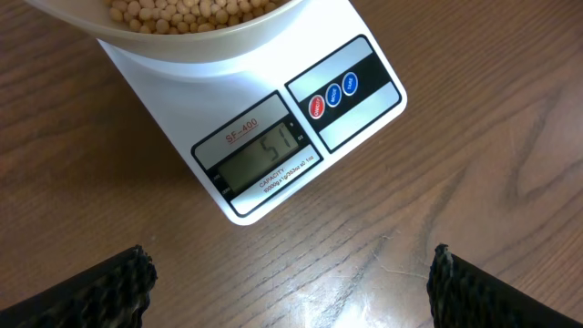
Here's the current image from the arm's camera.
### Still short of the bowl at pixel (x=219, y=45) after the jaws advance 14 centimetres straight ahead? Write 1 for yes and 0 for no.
0

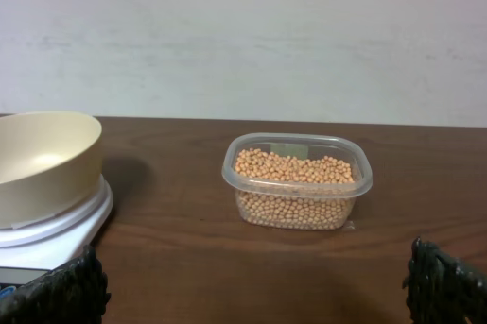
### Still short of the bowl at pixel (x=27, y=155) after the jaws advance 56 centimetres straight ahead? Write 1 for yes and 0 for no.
0

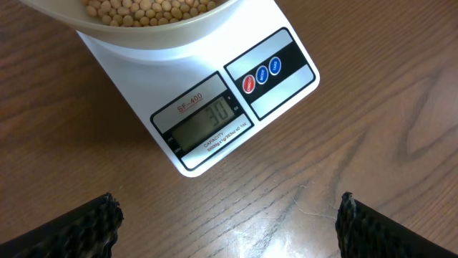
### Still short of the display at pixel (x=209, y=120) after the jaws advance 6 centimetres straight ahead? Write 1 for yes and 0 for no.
1

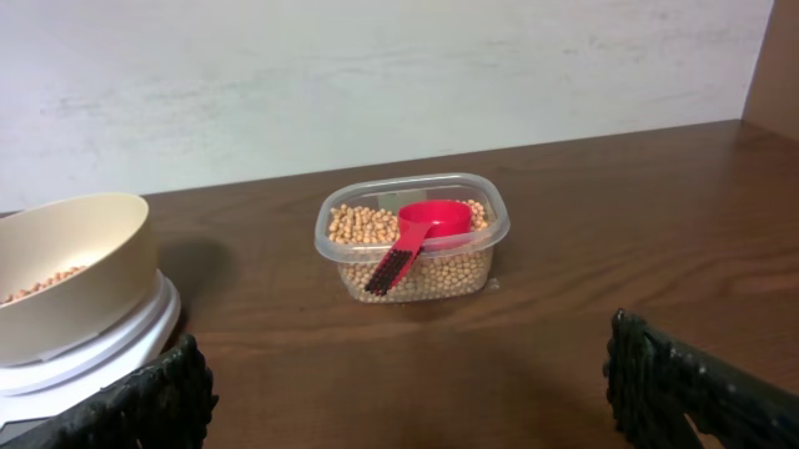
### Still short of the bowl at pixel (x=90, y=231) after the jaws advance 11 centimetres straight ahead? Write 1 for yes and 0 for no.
1

